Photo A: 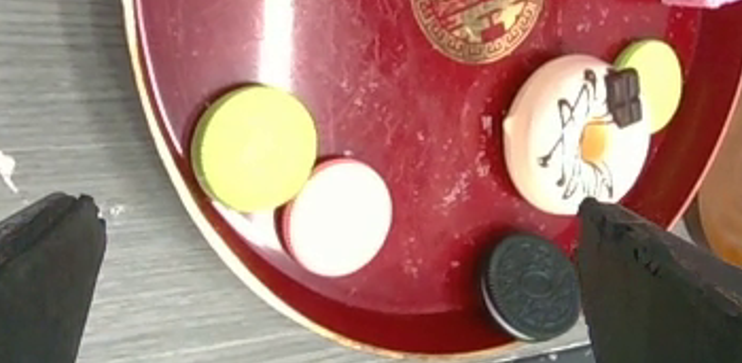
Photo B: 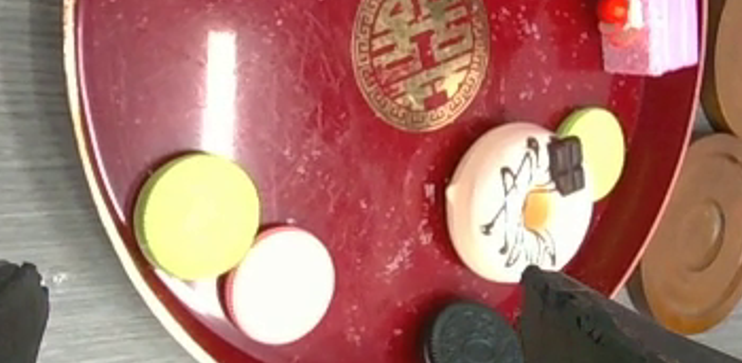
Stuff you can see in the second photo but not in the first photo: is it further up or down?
up
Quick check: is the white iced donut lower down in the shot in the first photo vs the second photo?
no
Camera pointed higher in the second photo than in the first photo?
yes
